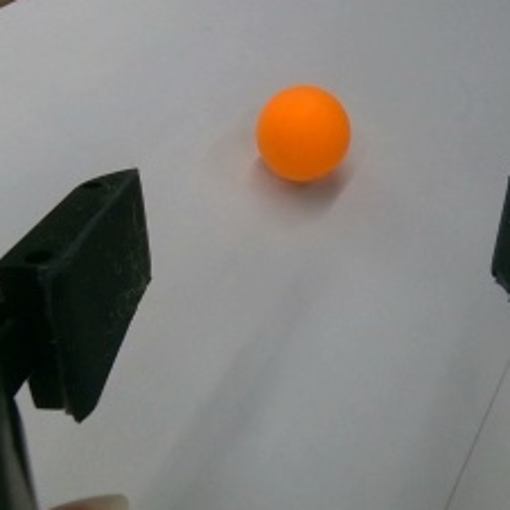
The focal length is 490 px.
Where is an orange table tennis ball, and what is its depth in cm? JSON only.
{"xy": [303, 122], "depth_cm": 19.2}
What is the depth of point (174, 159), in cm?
21.9
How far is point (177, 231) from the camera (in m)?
0.199
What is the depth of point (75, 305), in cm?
7.6
